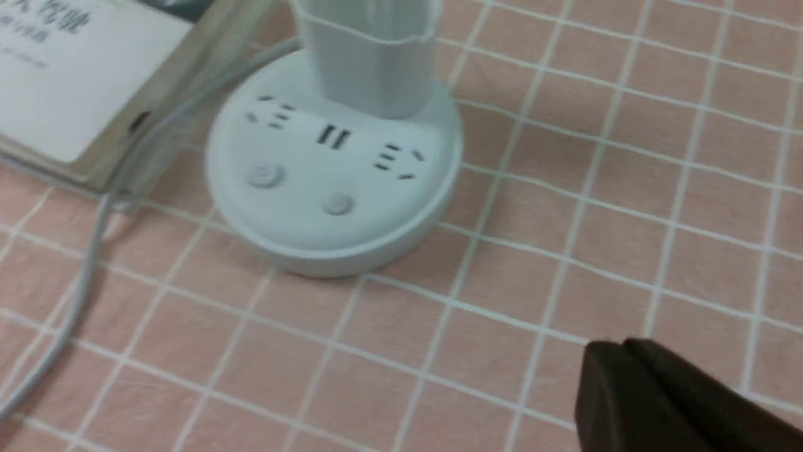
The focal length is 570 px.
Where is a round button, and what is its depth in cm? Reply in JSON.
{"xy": [339, 204], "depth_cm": 27.5}
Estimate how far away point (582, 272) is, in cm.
29.2
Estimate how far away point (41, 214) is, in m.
0.313
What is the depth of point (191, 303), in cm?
28.9
